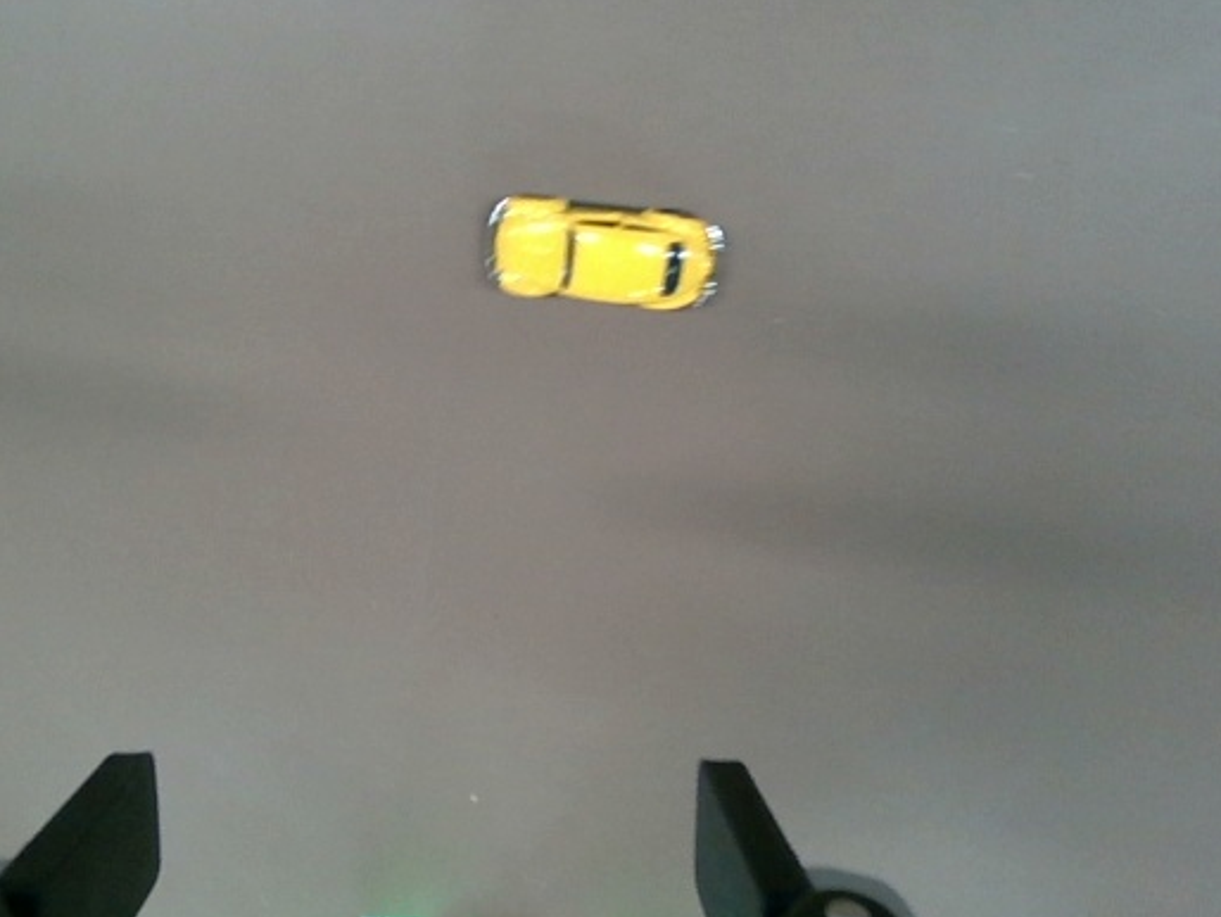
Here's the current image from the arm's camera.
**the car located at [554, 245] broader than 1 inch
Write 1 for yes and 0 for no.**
1

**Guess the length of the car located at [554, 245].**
4.3 inches.

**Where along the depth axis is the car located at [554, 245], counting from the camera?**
17.0 inches.

